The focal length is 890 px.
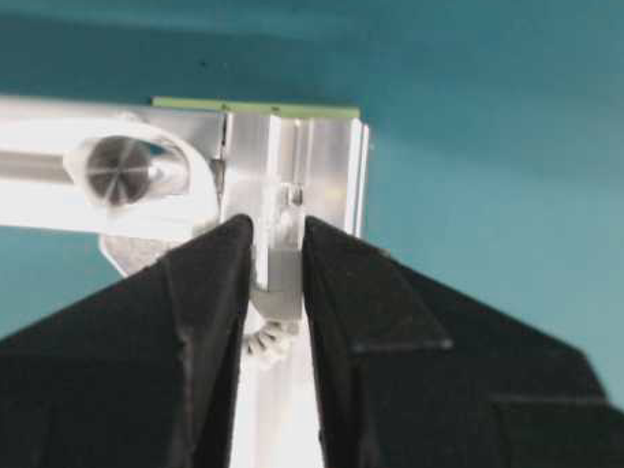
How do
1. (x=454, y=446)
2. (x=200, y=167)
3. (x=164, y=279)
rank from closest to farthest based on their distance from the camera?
(x=454, y=446) < (x=164, y=279) < (x=200, y=167)

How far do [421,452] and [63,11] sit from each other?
182mm

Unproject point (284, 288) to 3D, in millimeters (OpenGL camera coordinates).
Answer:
(-5, -10, -162)

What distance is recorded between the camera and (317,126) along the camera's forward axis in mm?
190

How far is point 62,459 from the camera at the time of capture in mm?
71

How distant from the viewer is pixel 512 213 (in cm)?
21.4

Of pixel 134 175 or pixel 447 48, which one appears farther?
pixel 447 48

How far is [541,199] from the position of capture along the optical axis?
214mm

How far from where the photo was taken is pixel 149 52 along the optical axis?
22.2 cm

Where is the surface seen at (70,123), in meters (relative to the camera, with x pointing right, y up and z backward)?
(-0.053, 0.024, -0.194)

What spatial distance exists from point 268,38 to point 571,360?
149 mm

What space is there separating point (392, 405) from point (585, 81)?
0.15m

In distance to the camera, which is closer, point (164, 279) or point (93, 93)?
point (164, 279)

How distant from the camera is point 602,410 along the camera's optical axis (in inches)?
3.12

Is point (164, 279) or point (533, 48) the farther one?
point (533, 48)

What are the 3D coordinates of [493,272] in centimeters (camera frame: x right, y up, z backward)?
(4.3, -0.9, -21.6)

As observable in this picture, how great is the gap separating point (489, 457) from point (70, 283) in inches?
6.82

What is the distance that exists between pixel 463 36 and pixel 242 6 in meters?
0.05

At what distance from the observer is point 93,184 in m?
0.15

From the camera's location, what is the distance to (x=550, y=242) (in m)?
0.21

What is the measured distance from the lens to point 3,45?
0.743 feet

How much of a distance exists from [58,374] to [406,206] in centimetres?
14.4

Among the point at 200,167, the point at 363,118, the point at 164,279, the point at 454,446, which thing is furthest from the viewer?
the point at 363,118
